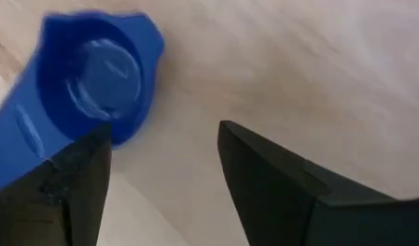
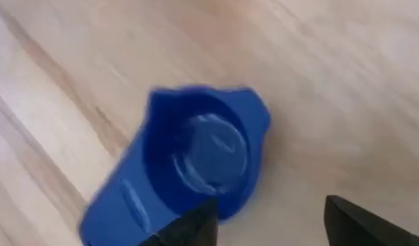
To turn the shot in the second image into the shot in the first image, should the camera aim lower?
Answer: yes
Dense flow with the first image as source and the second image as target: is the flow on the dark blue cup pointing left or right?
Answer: right
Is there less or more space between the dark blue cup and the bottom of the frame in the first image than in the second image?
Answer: more
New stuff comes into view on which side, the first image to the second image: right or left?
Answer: left
